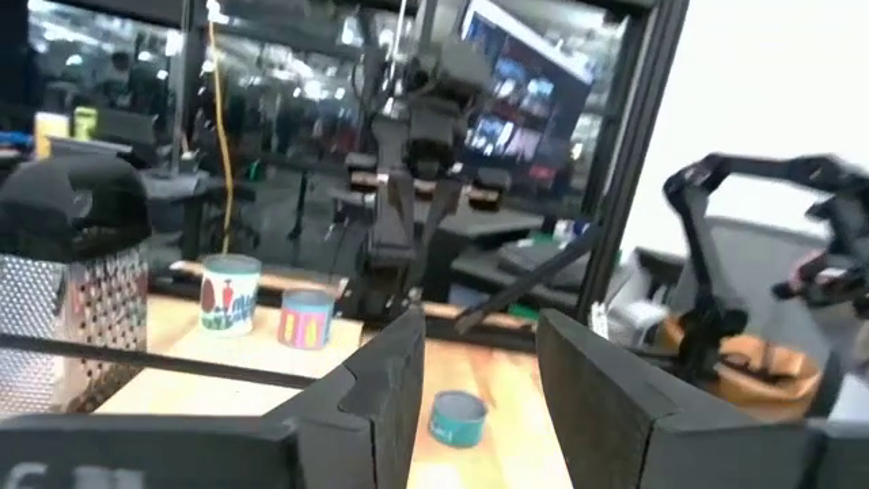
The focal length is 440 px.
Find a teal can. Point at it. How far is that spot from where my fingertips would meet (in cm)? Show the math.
Where the fingertips would meet: pixel (479, 326), depth ≈ 11.0 cm
Teal can: pixel (459, 409), depth ≈ 50.4 cm
Ahead = object depth - fingertip depth = 50.4 - 11.0 = 39.4 cm
Right of the fingertips ≈ 1.4 cm
Down from the fingertips ≈ 16.5 cm
Straight-line distance = sqrt(ahead^2 + right^2 + down^2) = sqrt(39.4^2 + 1.4^2 + 16.5^2) = 42.7 cm
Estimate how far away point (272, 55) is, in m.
3.108
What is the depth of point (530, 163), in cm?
123.3
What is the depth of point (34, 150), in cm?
188.7
